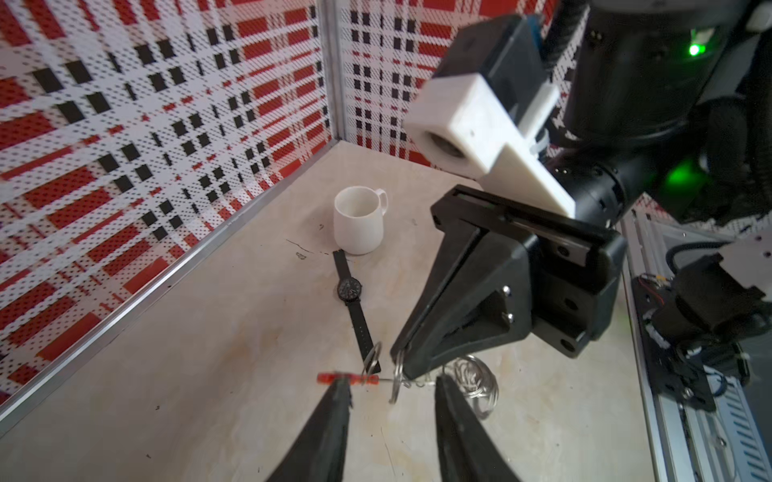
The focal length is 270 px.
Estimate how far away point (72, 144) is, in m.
0.34
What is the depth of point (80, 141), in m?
0.34
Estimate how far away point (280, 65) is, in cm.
57.5
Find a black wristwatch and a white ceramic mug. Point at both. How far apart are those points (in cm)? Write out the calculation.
Black wristwatch: at (350, 286), depth ≈ 45.2 cm
White ceramic mug: at (360, 203), depth ≈ 50.2 cm
Offset in the image plane ≈ 13.7 cm
Depth offset = 50.2 - 45.2 = 5.0 cm
Distance = √(offset in the image plane² + depth offset²) = √(13.7² + 5.0²) = 14.6 cm
